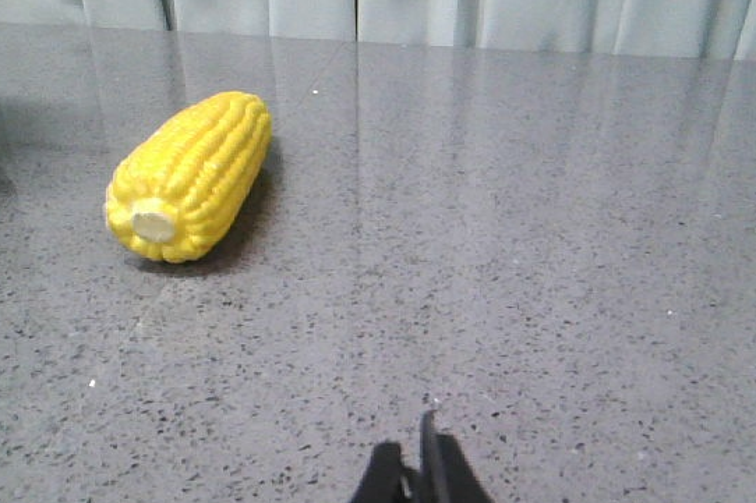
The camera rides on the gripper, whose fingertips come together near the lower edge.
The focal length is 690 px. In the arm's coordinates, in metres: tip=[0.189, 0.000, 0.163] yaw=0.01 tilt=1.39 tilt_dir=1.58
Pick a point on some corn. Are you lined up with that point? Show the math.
Corn: at (177, 191)
Going straight down, the gripper lands: below the picture
Gap right in the picture ≈ -0.095 m
Gap up in the picture ≈ 0.177 m
Picture right, in the arm's axes = (cos(yaw), sin(yaw)) = (cos(0.01), sin(0.01)) = (1.000, 0.010)
Picture up, in the arm's axes = (-sin(yaw), cos(yaw)) = (-0.010, 1.000)
Move = gap right · picture right + gap up · picture up = -0.095 · (1.000, 0.010) + 0.177 · (-0.010, 1.000) = (-0.097, 0.176) m
New position = tip + move = (0.189, 0.000) + (-0.097, 0.176) = (0.092, 0.176) m
Distance to move = √((-0.097)² + 0.176²) = 0.201 m
Lined up (within 0.02 m)? 0.201 ≥ 0.02, so no
